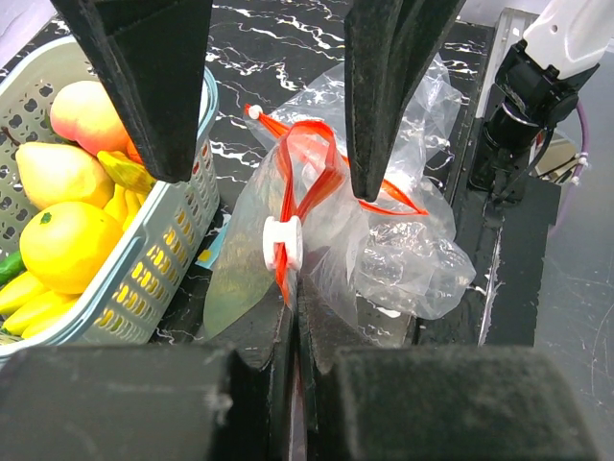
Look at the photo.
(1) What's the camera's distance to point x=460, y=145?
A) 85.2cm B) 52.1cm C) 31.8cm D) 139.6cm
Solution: B)
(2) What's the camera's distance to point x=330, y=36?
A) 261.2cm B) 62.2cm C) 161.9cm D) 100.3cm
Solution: B)
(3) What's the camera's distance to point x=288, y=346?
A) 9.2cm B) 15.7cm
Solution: A)
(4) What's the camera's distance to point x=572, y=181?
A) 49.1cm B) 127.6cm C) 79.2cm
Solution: A)
